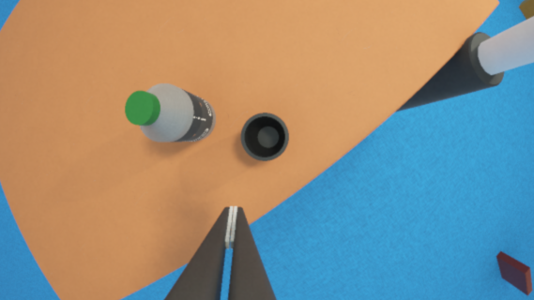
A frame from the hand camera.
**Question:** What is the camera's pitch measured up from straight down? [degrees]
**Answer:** 5

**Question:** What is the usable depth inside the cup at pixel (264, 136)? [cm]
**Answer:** 5.2

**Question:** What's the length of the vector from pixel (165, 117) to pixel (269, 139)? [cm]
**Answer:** 14.5

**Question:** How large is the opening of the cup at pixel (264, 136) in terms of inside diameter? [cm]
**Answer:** 4.4

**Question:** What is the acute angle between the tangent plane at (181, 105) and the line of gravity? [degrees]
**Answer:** 31

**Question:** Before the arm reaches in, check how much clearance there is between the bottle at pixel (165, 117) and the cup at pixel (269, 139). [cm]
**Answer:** 4.6

